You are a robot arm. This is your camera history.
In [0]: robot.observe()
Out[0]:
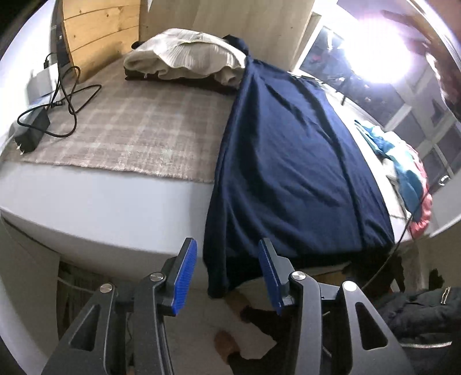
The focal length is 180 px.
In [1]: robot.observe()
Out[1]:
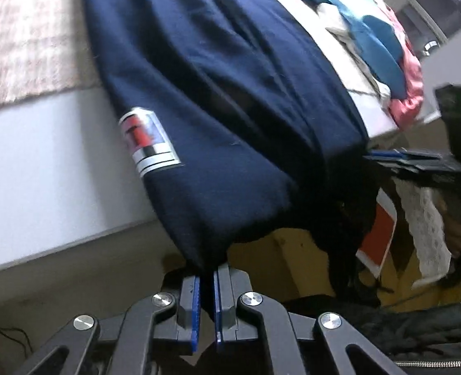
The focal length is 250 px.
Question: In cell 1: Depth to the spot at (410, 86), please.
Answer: The camera is 35.8cm from the spot at (410, 86).

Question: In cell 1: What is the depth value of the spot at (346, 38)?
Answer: It's 36.4cm away.

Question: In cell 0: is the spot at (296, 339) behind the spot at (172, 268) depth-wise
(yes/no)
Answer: No.

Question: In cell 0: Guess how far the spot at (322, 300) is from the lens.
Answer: About 6.1cm from the camera.

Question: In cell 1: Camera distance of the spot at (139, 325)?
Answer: Maybe 6.4cm.

